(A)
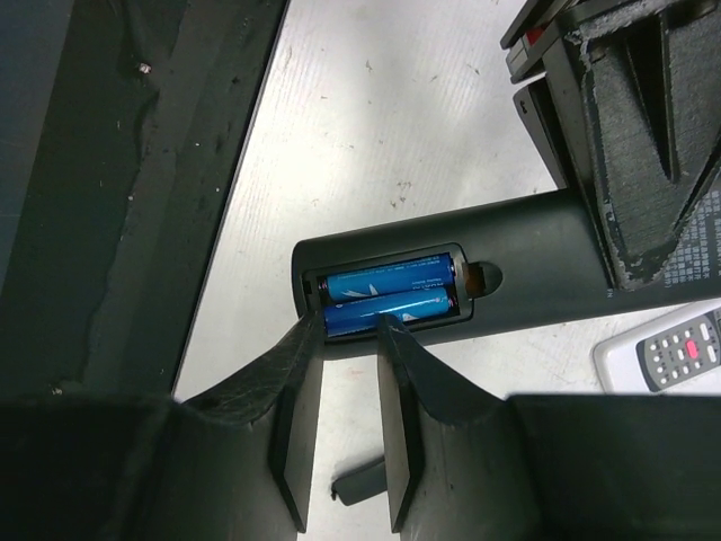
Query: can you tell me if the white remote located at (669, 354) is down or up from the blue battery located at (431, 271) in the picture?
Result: Down.
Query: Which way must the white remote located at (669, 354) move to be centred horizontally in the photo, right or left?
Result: Left.
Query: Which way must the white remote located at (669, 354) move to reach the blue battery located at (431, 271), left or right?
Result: Left.
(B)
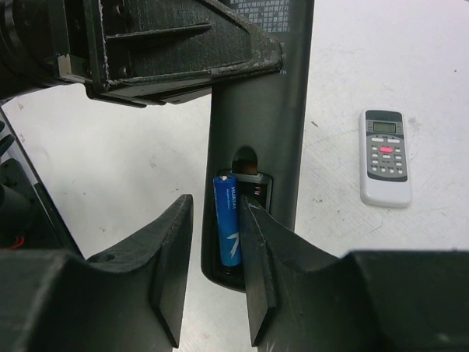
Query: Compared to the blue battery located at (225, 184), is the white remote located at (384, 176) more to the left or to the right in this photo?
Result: Right.
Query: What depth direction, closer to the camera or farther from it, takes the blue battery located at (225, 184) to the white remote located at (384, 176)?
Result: Farther.
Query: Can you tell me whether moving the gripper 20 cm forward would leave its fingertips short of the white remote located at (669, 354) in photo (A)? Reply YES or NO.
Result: NO.
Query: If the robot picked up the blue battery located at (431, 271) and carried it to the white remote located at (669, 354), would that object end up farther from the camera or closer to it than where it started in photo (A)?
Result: Farther.
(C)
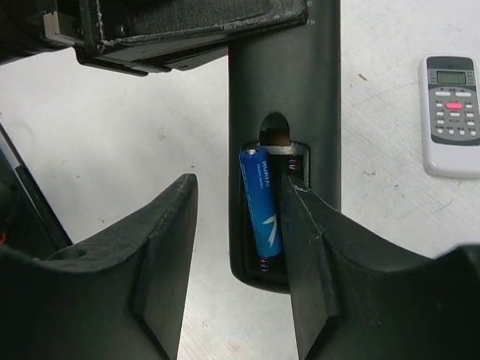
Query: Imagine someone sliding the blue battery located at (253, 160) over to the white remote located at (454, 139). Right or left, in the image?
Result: Right.
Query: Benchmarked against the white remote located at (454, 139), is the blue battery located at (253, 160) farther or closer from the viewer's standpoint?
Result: Closer.
